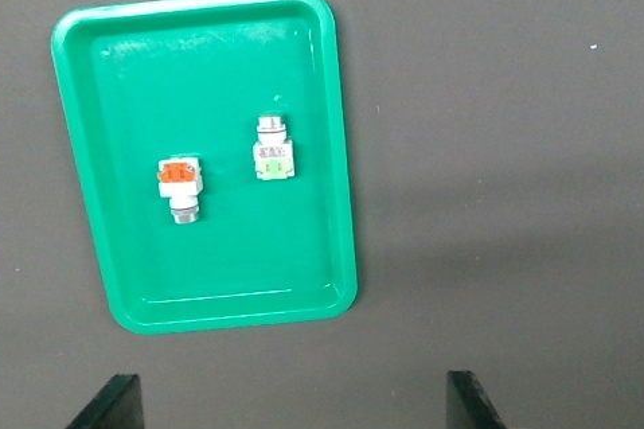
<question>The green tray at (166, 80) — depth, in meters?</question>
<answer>0.513 m</answer>
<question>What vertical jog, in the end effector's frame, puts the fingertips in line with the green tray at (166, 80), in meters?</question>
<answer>up: 0.159 m</answer>
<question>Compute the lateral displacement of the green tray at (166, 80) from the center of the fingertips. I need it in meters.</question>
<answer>left: 0.152 m</answer>
